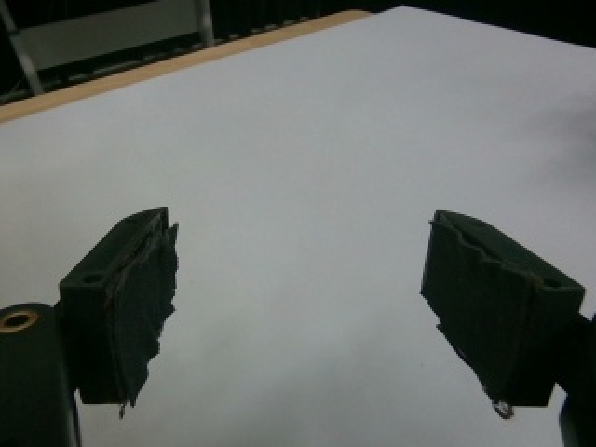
Which one is less deep in the scene, the surface at <125, 399> or the surface at <153, 162>? Tell me briefly.
Answer: The nearer one is the surface at <125, 399>.
What's the depth of the surface at <194, 172> in this frame (cm)? Round it. Tell me briefly.
Answer: 30 cm, roughly.
What's the distance to the surface at <362, 95> from the camera position (cm)? Round it. Tell me briefly.
Answer: The camera is 40 cm from the surface at <362, 95>.
camera to the surface at <136, 256> longer than camera to the surface at <559, 133>? (Y/N)
Answer: N
how far apart the surface at <125, 399> and the surface at <15, 265>
(in cm) Round it. Tell me briefly.
Answer: Straight line: 21 cm.
how far is it the surface at <153, 162> to the surface at <362, 95>
(in cm) Round it. Tell me briefly.
Answer: They're about 21 cm apart.
What's the range from the camera to the surface at <15, 265> (cm)? Round it. Tell me briefly.
Answer: About 23 cm.
How far is the surface at <559, 133> from the surface at <194, 172> (cm)? Round it. Tell me briefly.
Answer: Around 30 cm, point to point.
